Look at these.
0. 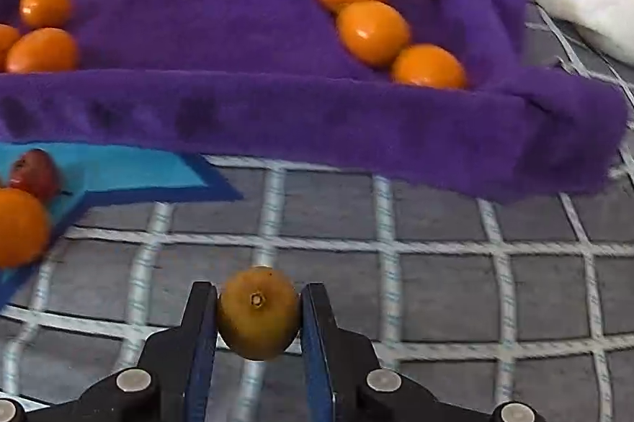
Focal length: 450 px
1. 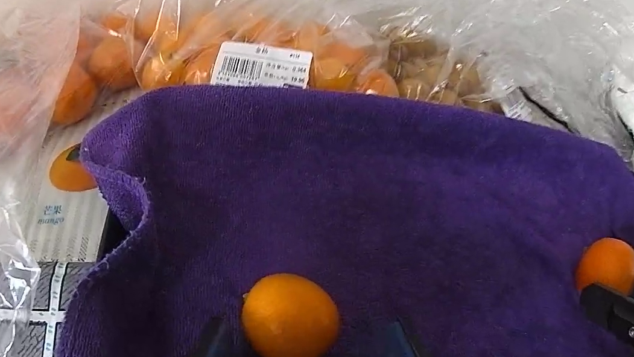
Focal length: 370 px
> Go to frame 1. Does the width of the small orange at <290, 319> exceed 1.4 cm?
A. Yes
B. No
A. Yes
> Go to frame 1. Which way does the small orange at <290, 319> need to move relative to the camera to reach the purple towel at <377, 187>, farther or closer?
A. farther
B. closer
A. farther
